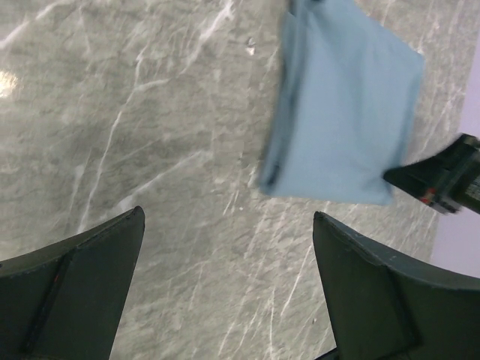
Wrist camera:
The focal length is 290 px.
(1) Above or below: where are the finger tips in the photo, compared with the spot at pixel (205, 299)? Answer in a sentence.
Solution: The finger tips appear above the spot at pixel (205, 299) in the photo.
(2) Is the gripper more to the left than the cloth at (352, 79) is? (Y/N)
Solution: Y
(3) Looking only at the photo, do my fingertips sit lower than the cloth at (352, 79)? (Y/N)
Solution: Y.
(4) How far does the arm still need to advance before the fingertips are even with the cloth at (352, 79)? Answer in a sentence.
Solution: To be level with the cloth at (352, 79), the gripper must still advance 259 mm.
